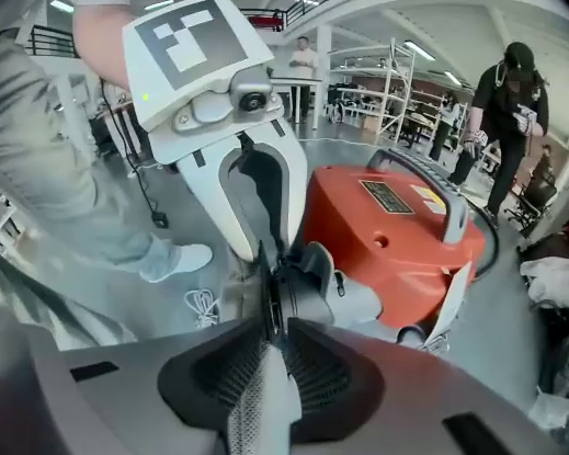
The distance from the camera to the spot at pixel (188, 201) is 36.9 inches.
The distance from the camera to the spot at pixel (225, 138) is 4.0 inches.
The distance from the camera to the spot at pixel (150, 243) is 17.5 inches.
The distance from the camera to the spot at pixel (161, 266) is 19.5 inches.
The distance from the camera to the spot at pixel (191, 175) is 3.8 inches.
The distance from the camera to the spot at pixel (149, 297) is 18.9 inches.
